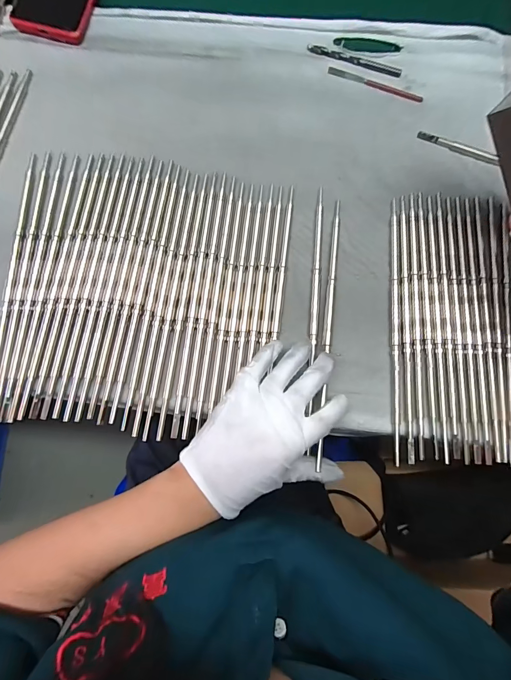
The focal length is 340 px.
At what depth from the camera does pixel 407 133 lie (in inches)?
14.29

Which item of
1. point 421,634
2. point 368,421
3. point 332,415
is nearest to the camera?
point 421,634

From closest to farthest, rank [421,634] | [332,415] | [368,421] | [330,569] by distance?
[421,634], [330,569], [332,415], [368,421]

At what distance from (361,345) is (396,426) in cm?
8.3

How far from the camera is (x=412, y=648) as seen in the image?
7.27 inches

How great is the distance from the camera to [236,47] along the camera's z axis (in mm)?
368

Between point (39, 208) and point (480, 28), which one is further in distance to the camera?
point (480, 28)

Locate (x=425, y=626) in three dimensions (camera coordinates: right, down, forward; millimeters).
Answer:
(101, 171, 202)

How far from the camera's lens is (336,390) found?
32.5 centimetres

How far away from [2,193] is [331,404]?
0.38 meters

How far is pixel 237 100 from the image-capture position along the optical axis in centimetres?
35.9

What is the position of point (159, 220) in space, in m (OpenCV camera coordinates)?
(-0.095, -0.119, 0.336)

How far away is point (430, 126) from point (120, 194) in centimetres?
33.6

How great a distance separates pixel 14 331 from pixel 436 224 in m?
0.43

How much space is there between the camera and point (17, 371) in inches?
12.08

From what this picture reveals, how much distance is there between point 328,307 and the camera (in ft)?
1.08

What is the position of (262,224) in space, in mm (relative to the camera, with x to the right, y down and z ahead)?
(7, -116, 341)

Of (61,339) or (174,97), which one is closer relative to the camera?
(61,339)

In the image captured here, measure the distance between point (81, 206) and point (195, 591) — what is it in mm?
343

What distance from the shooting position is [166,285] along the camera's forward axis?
32.7 cm

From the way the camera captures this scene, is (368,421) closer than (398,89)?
Yes

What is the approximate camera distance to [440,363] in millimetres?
328

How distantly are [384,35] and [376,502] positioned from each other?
0.65 meters
